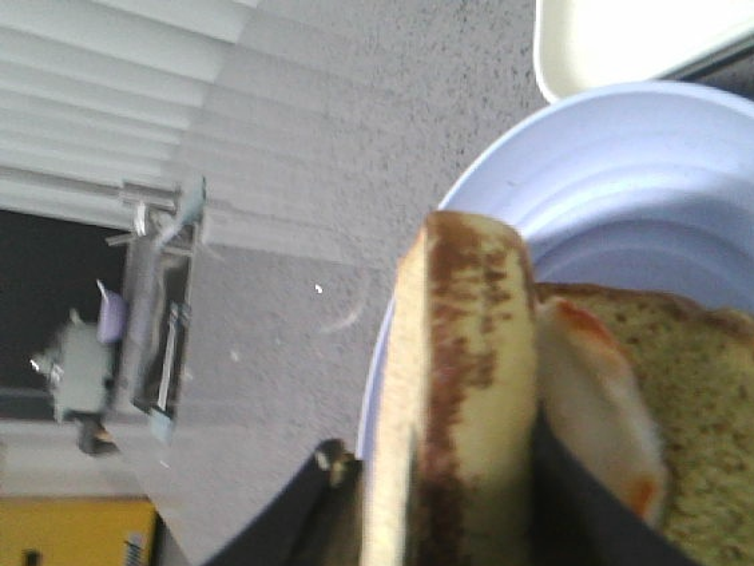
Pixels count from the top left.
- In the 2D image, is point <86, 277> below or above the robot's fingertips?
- In the 2D image, point <86, 277> is above the robot's fingertips.
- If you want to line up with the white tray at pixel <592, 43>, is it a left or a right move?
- right
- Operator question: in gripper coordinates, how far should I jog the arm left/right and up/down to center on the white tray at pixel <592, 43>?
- You'd move 2.1 inches to the right and 3.0 inches up.
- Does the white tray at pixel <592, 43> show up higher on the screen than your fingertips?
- Yes.
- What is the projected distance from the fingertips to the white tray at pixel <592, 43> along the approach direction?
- Still 5.6 inches.
